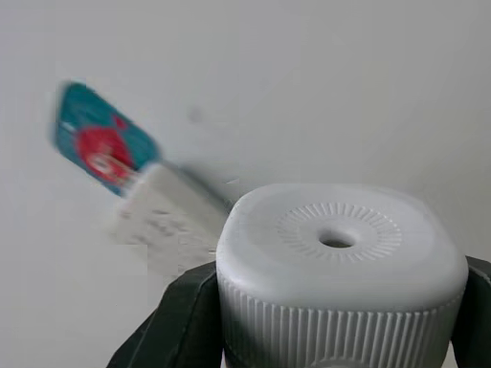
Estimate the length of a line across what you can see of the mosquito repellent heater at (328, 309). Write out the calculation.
Physical size ≈ 4.8 cm
Edge pixels: (221, 309), (457, 309)
Apparent size = 457 − 221 = 236 px
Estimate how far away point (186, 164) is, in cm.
25.5
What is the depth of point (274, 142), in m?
0.23
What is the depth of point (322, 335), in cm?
7.0
